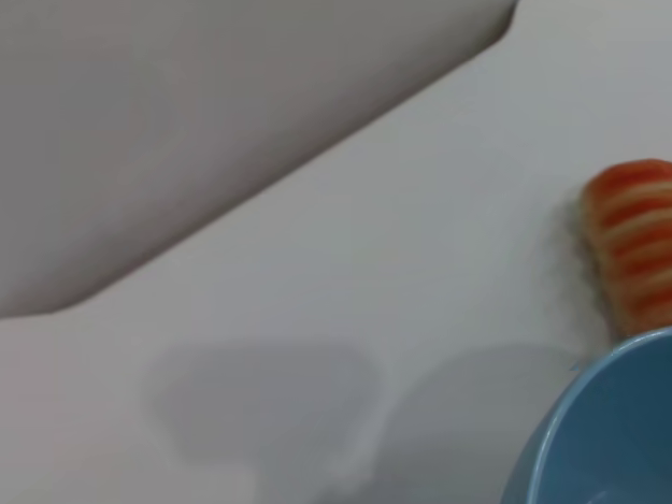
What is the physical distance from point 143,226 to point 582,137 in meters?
0.258

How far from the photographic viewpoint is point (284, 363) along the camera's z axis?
0.314 m

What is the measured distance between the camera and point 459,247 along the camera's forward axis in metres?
0.348

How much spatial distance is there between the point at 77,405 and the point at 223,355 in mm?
69

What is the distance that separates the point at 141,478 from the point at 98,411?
0.039 m

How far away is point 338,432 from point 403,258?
0.098 meters

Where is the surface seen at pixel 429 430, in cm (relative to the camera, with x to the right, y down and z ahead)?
(4.2, 8.1, 29.7)

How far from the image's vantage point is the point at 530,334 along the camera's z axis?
321 mm

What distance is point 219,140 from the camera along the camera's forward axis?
0.359 m

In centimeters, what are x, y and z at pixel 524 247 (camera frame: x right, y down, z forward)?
(9.9, -0.2, 34.8)

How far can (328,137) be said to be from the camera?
42.4 centimetres

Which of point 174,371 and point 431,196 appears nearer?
point 174,371

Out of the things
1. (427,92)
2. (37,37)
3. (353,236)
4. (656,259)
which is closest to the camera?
(37,37)

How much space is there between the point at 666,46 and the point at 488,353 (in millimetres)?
254

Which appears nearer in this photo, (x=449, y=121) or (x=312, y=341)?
(x=312, y=341)

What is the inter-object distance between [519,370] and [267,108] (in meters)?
0.193

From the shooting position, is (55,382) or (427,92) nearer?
(55,382)

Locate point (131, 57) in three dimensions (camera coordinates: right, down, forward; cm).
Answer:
(-8.8, -8.4, 28.4)

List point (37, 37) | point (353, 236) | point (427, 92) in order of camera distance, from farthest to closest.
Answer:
1. point (427, 92)
2. point (353, 236)
3. point (37, 37)

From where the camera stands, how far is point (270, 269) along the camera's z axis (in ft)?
1.127

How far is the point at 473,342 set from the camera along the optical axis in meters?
0.320

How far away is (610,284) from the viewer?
319 millimetres

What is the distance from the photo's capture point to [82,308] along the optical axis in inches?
13.08
